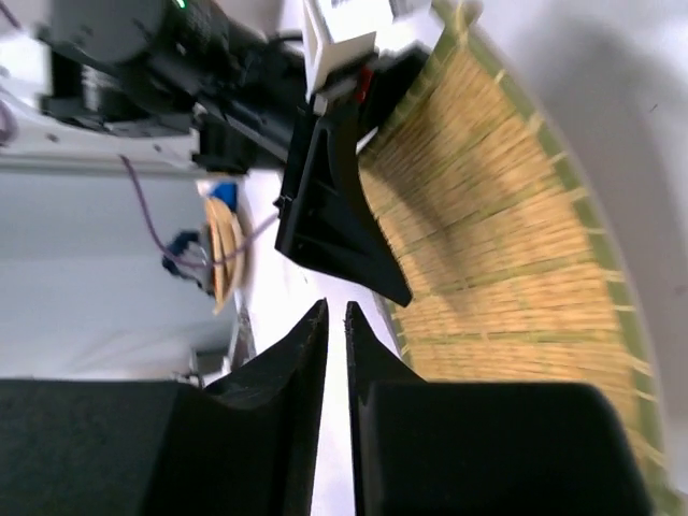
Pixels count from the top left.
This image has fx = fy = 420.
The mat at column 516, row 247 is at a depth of 0.222 metres.
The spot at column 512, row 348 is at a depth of 0.238 metres.
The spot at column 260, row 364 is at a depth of 0.090 metres.
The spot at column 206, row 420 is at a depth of 0.044 metres.
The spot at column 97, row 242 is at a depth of 2.646 metres.
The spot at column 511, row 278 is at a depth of 0.230 metres.
